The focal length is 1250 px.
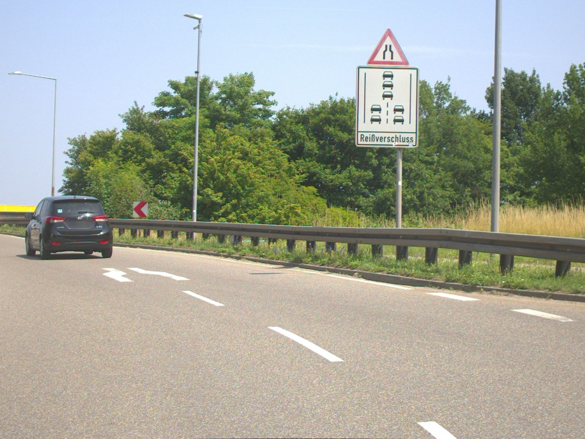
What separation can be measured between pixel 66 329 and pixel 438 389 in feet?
19.1

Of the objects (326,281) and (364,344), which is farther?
(326,281)

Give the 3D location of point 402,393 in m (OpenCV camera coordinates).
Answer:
(0.82, 1.29, 9.35)

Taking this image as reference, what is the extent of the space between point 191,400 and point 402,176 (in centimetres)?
5812

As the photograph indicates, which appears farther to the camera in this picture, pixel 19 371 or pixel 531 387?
pixel 19 371

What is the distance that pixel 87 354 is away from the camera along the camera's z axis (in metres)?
11.8

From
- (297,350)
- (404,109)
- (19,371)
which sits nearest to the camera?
(19,371)

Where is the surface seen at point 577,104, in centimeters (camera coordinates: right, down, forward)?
(1602, -642, 7045)

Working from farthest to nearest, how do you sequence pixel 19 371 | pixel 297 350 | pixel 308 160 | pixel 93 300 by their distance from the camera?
pixel 308 160
pixel 93 300
pixel 297 350
pixel 19 371

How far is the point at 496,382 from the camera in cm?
980

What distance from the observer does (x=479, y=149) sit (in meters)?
73.9

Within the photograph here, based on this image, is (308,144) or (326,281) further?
(308,144)

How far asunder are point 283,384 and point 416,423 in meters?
1.79

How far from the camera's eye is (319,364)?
35.6ft

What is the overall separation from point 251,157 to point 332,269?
118 feet

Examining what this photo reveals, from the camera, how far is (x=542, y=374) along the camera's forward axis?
10029 millimetres

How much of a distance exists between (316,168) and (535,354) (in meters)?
54.9

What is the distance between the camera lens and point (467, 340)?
12.5 meters

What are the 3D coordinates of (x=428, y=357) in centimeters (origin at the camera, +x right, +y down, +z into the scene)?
(121, 122, 1118)

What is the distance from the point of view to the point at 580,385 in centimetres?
959

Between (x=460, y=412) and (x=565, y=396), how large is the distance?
3.46ft

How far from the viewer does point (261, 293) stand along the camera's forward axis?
18407 mm

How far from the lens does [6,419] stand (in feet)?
27.9
